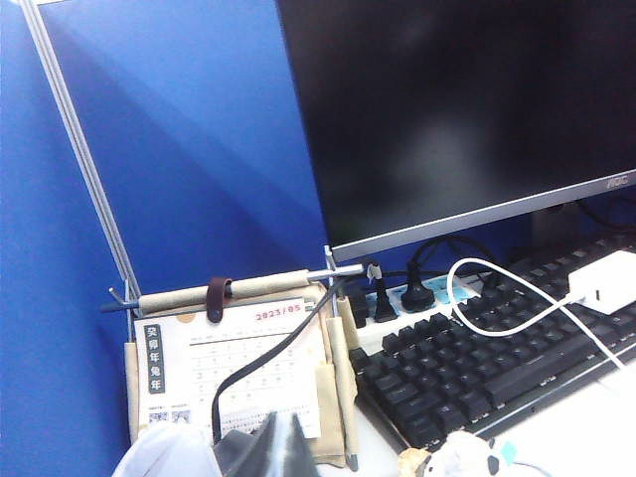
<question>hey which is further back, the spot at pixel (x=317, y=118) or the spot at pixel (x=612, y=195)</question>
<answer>The spot at pixel (x=612, y=195).</answer>
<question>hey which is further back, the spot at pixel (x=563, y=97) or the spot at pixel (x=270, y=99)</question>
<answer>The spot at pixel (x=270, y=99).</answer>
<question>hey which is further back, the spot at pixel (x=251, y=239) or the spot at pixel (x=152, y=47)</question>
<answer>The spot at pixel (x=251, y=239).</answer>
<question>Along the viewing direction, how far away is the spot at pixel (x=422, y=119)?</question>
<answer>0.425 m.</answer>
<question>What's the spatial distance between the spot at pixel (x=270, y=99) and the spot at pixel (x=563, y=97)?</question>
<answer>0.309 m.</answer>
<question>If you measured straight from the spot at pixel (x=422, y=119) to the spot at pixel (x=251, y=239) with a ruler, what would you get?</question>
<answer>0.266 m.</answer>
